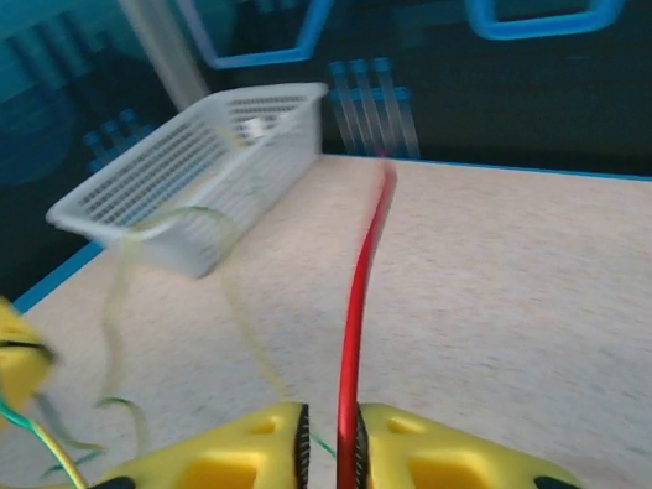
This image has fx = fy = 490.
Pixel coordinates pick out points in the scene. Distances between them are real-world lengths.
* **est. distance the point at (228, 199) to the point at (172, 376):** 0.212 meters.
* **more remote of the point at (648, 154) and the point at (205, 16):** The point at (205, 16).
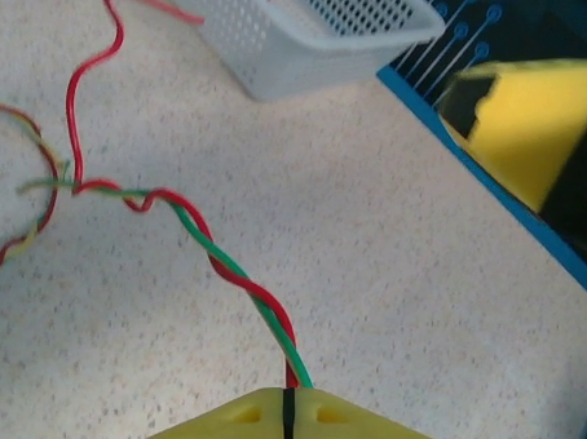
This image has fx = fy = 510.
* **est. distance the point at (34, 316) to the point at (422, 413):** 0.272 meters.
* **more remote of the point at (309, 261) and the point at (34, 316):** The point at (309, 261).
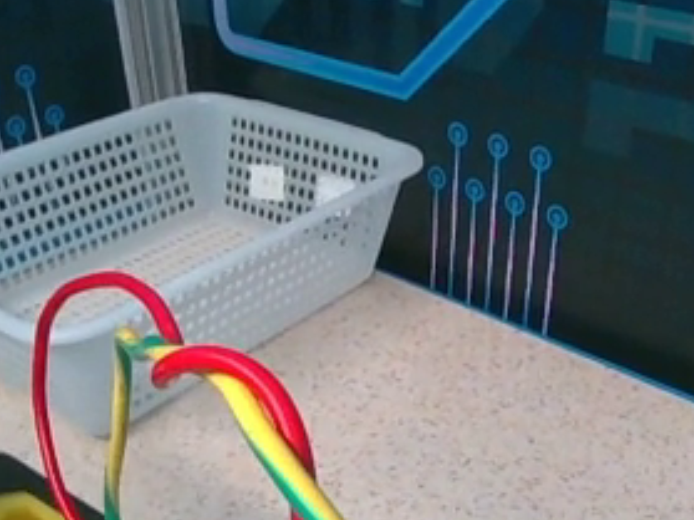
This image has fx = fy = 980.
* **est. distance the point at (560, 394) to the point at (565, 242):** 0.115 meters.
* **more remote of the point at (550, 153) and the point at (103, 332):** The point at (550, 153).
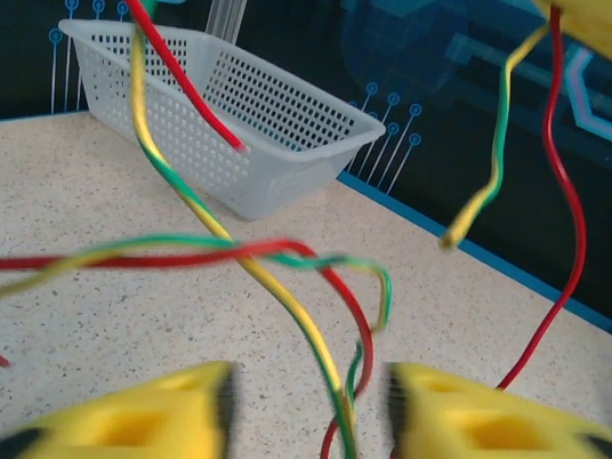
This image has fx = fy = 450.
* **est. distance the point at (207, 305) to the point at (344, 188):** 0.331 meters.
* **more remote of the point at (207, 305) and the point at (402, 119):** The point at (402, 119).
